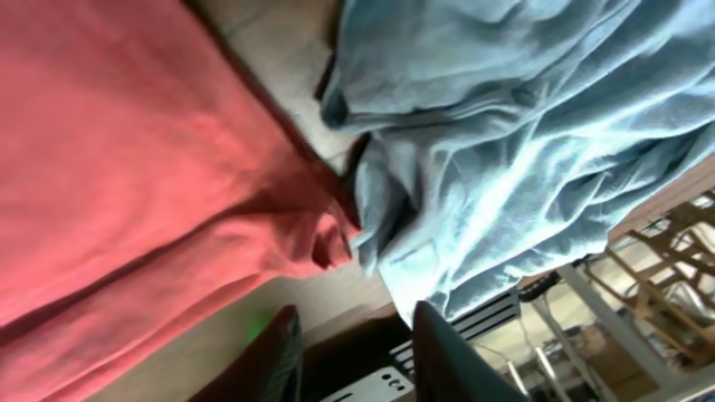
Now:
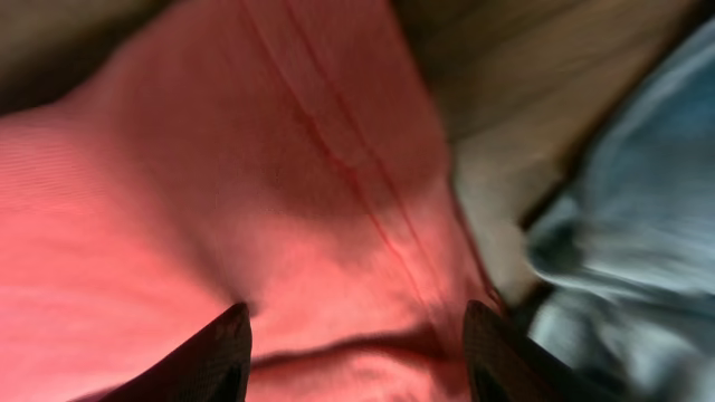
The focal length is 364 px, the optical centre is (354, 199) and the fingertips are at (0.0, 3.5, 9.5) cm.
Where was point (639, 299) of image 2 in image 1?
[387, 126]
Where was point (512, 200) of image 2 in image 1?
[304, 79]
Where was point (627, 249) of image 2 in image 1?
[366, 89]
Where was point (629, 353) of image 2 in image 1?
[395, 168]
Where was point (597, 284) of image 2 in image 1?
[364, 125]
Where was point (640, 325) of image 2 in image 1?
[393, 145]
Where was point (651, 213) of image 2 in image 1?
[372, 57]
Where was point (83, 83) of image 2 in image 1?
out of view
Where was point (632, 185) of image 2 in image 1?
[360, 41]
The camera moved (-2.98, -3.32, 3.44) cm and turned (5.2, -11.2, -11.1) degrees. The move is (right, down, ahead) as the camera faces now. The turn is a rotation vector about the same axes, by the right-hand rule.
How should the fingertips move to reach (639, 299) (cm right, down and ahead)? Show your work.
In image 1: (387, 126)
Lens distortion: small
Corrected for the turn = (387, 126) rotated by (-5.2, 11.2, 11.1) degrees = (470, 172)
Parallax in x = 470 − 639 = -169 px
Pixels from centre = 470 − 354 = 116 px
Depth = (focal length × move right − pixels from centre × move ahead) / parallax = (364 × (-2.98) − 116 × 3.44) / (-169) = (-1084.72 − 399.04) / (-169) = -1483.76 / (-169) = 8.8 cm
Right of the camera ≈ 7.0 cm
Down from the camera ≈ 2.5 cm
Offset = (right, down, depth) − fingertips = (7.0, 2.5, 8.8) − (0.0, 3.5, 9.5) = (7.0, -1.0, -0.7) cm
If I closed now, would that point be between the fingertips? no
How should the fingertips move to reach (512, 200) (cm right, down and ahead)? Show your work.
In image 1: (304, 79)
Lens distortion: small
Corrected for the turn = (304, 79) rotated by (-5.2, 11.2, 11.1) degrees = (396, 114)
Parallax in x = 396 − 512 = -116 px
Pixels from centre = 396 − 354 = 42 px
Depth = (focal length × move right − pixels from centre × move ahead) / parallax = (364 × (-2.98) − 42 × 3.44) / (-116) = (-1084.72 − 144.48) / (-116) = -1229.2 / (-116) = 10.6 cm
Right of the camera = (x − centre x) × depth / focal length = (512 − 354) × 10.6 / 364 = 4.6 cm
Down from the camera = (y − centre y) × depth / focal length = (200 − 199) × 10.6 / 364 = 0.0 cm
Offset = (right, down, depth) − fingertips = (4.6, 0.0, 10.6) − (0.0, 3.5, 9.5) = (4.6, -3.5, 1.1) cm
If I closed now, would that point be between the fingertips? no
